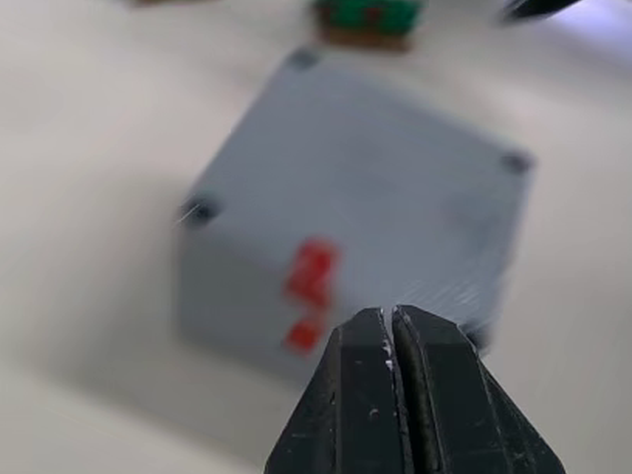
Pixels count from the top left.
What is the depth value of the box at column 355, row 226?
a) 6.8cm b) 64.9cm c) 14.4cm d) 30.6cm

c

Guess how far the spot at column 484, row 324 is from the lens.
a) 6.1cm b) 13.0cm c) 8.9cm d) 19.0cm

b

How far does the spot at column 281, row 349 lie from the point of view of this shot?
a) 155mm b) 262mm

a

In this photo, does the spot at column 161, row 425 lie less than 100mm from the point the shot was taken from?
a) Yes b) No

b

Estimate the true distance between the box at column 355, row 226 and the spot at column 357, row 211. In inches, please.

0.2in.

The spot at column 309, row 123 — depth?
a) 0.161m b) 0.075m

a

